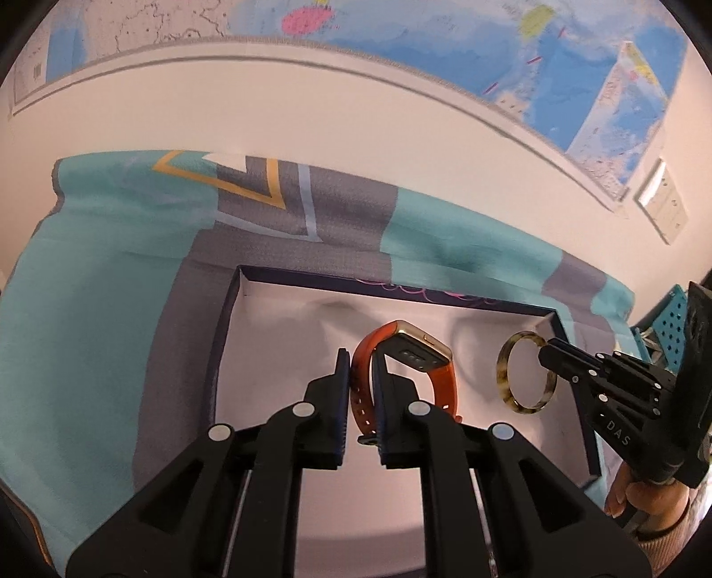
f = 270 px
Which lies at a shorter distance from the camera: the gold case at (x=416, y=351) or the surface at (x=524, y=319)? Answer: gold case at (x=416, y=351)
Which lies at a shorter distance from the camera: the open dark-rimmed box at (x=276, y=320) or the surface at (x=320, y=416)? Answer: surface at (x=320, y=416)
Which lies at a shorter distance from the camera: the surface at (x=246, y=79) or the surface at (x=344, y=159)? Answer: surface at (x=246, y=79)
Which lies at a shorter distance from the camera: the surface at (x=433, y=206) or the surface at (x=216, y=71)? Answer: surface at (x=216, y=71)
